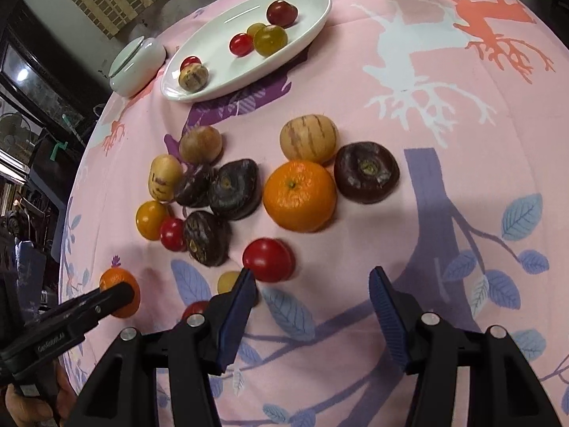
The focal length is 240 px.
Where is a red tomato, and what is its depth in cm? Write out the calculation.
Pixel: (268, 260)
Edges: (269, 237), (269, 282)
Apparent size = 282 - 237 = 45 px
Real size: about 2.9 cm
Distance = focal length * real size / apparent size = 240 * 2.9 / 45 = 15.5 cm
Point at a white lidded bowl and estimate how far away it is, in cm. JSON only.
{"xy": [136, 61], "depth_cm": 30.4}
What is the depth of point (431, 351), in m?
0.06
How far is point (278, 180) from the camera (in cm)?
14.5
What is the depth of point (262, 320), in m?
0.16
